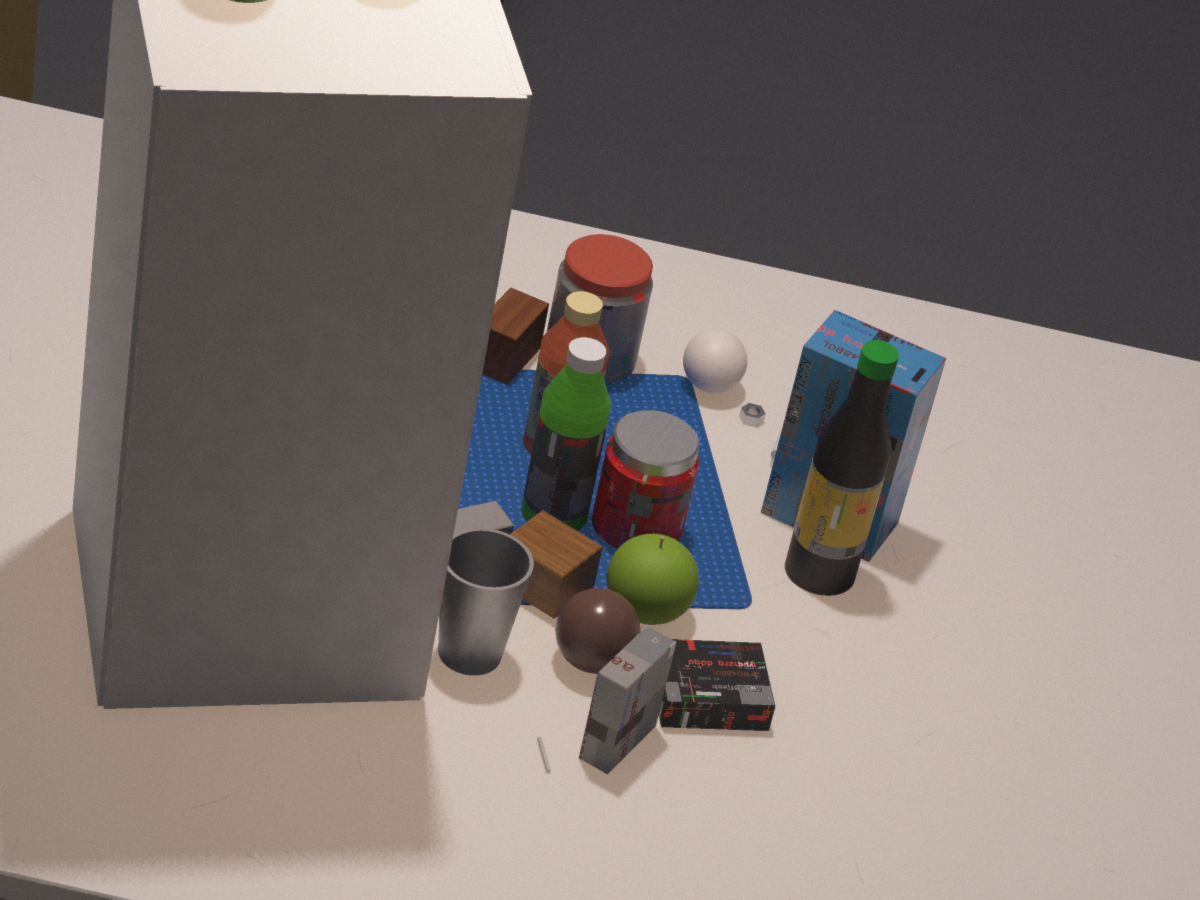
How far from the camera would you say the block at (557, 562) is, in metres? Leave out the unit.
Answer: 2.51
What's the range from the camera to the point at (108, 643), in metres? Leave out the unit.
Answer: 2.33
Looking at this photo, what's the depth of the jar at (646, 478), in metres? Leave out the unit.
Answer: 2.55
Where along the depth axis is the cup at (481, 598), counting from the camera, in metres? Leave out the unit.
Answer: 2.40
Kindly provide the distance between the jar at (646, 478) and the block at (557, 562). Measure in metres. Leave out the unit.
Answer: 0.11
